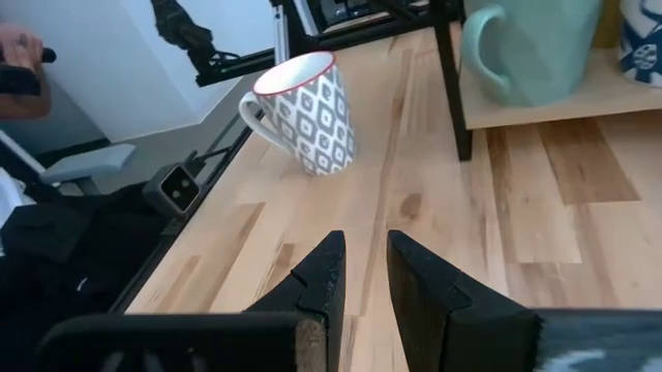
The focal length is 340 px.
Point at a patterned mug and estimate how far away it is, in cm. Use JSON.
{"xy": [297, 93], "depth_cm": 28.8}
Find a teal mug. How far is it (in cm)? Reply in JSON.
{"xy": [528, 36], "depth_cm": 22.0}
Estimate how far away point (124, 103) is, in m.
2.916
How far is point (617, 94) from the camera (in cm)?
23.7
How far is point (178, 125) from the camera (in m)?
2.983
